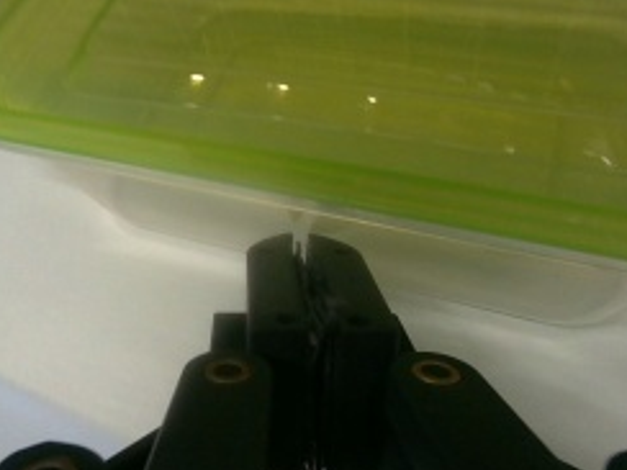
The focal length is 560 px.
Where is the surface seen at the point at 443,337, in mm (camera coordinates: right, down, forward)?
(24, 20, 108)

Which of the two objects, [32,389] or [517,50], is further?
[517,50]

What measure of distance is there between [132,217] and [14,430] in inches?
2.45

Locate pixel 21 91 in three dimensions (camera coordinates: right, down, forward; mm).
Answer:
(-59, -29, 108)

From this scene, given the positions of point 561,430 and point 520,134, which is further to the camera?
point 520,134

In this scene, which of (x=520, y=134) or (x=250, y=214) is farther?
(x=520, y=134)

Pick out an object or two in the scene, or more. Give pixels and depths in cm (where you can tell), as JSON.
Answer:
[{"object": "green lid", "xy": [417, 93], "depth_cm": 16.4}, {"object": "clear plastic container", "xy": [317, 227]}]

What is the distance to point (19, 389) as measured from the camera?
0.137 metres

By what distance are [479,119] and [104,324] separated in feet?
0.362

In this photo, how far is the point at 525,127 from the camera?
5.94 inches

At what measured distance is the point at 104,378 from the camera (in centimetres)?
12.3

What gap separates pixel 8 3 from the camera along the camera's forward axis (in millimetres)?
113

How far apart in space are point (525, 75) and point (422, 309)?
8.5cm

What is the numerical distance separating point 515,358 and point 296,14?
0.121 metres

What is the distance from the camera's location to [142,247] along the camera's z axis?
13.9 cm

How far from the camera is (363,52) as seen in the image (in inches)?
6.75

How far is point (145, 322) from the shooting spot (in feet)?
0.421

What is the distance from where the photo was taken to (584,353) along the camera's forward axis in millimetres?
115
